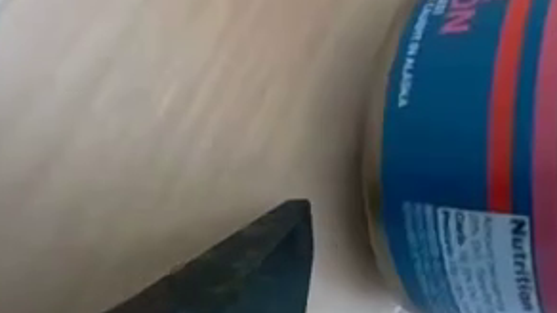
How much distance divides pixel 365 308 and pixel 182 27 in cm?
6.8

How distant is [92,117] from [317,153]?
0.139ft

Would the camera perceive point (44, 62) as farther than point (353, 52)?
No

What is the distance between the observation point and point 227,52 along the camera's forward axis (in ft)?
0.335

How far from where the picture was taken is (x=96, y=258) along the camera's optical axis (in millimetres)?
91

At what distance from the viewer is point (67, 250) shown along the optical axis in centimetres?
8.8

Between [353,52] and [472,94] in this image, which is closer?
[472,94]

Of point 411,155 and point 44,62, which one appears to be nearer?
point 44,62

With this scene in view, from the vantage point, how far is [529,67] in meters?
0.094

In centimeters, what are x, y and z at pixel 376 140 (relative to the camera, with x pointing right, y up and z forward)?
(1.8, 0.3, 11.5)

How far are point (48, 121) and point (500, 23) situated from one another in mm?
71

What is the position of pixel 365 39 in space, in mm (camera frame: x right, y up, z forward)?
(17, 23, 123)

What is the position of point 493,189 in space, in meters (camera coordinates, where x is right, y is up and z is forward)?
(0.035, -0.006, 0.097)

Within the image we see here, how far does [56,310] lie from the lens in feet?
0.288

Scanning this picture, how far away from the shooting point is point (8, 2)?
3.19 inches

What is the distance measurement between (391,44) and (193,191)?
48 millimetres

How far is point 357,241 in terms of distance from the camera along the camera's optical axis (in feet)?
0.412

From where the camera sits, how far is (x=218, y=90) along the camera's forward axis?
10.1 centimetres

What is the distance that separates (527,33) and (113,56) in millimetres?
63

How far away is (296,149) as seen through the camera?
11.3cm

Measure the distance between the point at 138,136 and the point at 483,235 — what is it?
0.057 metres
